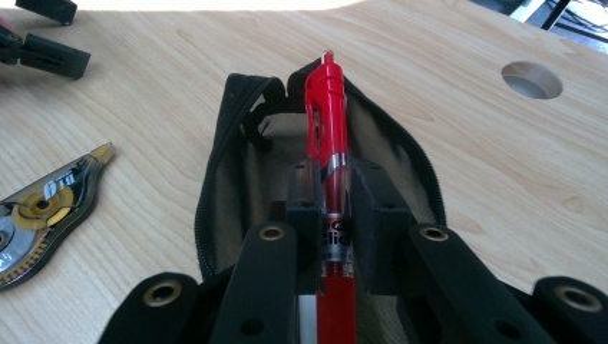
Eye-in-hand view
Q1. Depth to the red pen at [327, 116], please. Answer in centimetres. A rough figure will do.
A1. 13

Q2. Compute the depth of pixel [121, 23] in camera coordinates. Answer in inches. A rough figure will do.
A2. 12

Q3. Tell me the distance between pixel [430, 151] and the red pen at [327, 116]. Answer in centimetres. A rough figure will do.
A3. 13

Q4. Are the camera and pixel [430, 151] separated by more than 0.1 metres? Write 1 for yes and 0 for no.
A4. 1

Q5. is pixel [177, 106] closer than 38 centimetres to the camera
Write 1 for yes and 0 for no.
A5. 1

